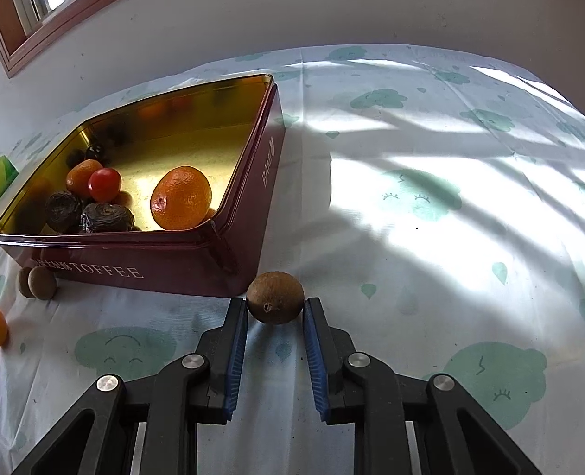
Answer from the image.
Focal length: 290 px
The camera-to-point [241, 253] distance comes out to 13 cm.
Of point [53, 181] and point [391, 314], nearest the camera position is point [391, 314].
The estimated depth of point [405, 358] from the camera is 11 cm.
